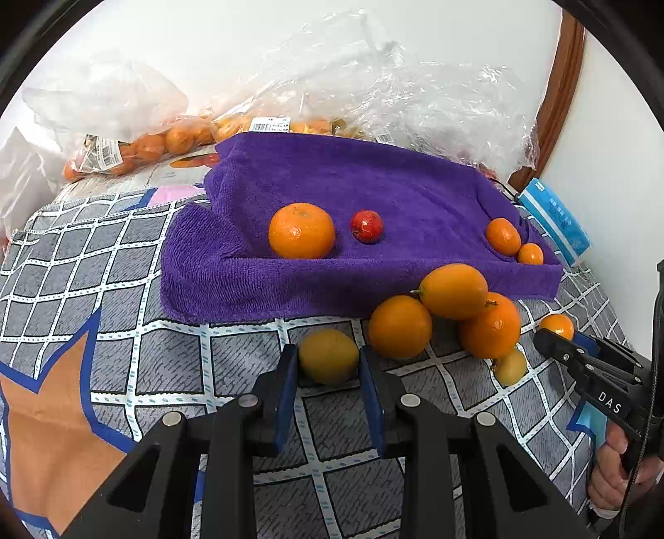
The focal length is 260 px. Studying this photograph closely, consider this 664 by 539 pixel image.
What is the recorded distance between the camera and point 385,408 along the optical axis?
74mm

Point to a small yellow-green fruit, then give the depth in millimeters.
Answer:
(329,355), 108 millimeters

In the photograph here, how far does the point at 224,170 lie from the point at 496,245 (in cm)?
25.9

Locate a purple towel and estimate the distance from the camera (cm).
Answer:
(374, 191), 24.7 cm

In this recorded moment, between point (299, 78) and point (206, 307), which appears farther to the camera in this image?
point (299, 78)

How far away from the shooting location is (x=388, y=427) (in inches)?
2.74

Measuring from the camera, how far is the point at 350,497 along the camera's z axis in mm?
82

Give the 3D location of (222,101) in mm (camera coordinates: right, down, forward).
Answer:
(-142, -253, 257)

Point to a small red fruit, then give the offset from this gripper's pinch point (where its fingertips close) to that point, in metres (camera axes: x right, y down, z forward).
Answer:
[366,226], offset (0.028, -0.078, 0.046)

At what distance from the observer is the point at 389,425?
2.75 inches

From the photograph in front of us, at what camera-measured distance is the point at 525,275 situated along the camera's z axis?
167 millimetres

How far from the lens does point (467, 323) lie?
13.2 centimetres

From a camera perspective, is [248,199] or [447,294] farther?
[248,199]

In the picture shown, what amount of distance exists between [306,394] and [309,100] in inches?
13.59

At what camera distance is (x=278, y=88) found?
0.840ft

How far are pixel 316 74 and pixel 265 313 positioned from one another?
32.9cm

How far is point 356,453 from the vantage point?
97 mm

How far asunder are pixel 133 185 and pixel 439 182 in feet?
1.233

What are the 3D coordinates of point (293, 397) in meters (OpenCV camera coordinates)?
(-0.013, 0.043, 0.094)

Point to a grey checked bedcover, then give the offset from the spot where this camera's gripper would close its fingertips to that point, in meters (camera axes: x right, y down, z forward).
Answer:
(125, 265), offset (-0.140, -0.050, 0.006)

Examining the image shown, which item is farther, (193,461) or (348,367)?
(348,367)
